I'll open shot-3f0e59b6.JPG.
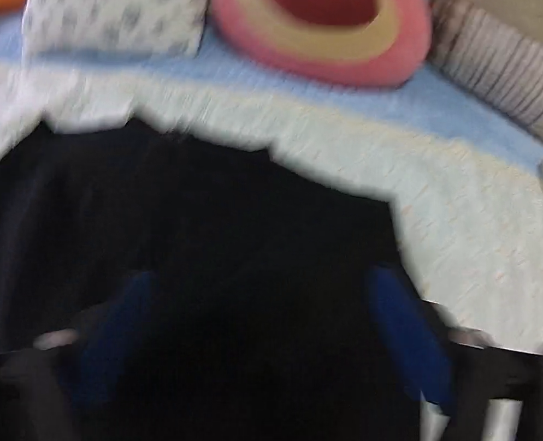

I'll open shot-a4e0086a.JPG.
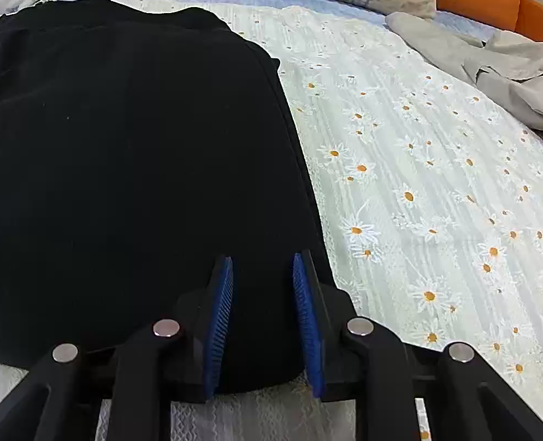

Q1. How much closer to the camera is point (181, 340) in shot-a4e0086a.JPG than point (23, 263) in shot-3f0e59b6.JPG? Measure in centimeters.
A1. 15.8 cm

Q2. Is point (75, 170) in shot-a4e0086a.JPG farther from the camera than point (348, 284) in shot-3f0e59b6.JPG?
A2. no

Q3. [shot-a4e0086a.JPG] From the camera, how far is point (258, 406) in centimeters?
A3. about 9.8 cm

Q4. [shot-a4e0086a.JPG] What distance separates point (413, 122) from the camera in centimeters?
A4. about 21.0 cm

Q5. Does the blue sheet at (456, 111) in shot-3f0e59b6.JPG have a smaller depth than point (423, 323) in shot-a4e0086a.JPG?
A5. no

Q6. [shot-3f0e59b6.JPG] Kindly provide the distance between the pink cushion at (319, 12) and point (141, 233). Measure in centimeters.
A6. about 35.5 cm

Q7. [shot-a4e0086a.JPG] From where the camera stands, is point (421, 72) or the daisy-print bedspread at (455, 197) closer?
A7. the daisy-print bedspread at (455, 197)

